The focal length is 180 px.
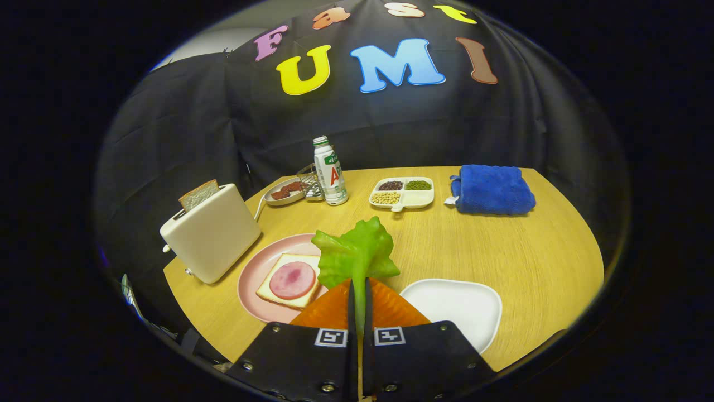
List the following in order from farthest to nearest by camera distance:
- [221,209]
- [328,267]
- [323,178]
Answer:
[323,178] → [221,209] → [328,267]

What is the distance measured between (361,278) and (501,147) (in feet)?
2.530

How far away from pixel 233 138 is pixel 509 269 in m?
1.369

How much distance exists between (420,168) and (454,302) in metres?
0.526

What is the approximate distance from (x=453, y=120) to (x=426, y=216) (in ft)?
1.612

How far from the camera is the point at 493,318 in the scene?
0.136 meters

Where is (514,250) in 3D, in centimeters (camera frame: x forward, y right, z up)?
(21.8, 25.4, -8.2)

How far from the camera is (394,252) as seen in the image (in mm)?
298

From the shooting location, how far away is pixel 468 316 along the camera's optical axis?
6.15 inches

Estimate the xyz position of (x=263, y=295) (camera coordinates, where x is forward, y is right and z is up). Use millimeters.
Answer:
(224, -155, -157)

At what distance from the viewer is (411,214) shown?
15.19 inches

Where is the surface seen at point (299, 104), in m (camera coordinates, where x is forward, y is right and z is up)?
(0.684, -0.291, 0.556)

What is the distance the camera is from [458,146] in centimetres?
60.3

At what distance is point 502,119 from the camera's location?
470 millimetres

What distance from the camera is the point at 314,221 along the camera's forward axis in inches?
17.55

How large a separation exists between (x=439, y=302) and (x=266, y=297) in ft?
0.813

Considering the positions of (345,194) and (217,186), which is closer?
(217,186)

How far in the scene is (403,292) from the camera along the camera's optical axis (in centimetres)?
20.8

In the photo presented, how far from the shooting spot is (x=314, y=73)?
58.4cm

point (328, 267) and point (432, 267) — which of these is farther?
point (432, 267)

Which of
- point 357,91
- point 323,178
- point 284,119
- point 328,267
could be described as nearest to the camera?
point 328,267

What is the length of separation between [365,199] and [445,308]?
14.45 inches

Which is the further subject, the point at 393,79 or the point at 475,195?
the point at 393,79
